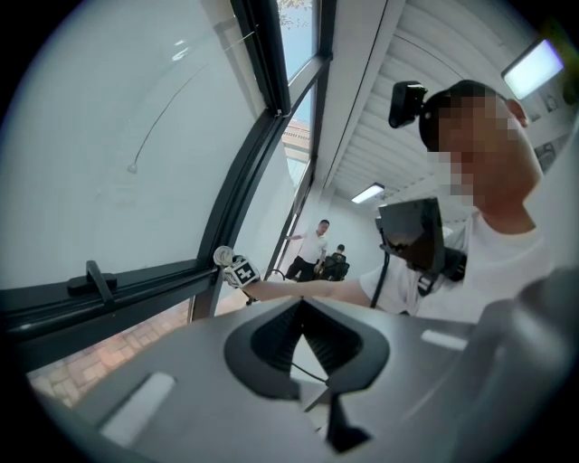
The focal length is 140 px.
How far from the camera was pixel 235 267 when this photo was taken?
0.399m

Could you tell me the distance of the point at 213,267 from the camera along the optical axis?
0.432m
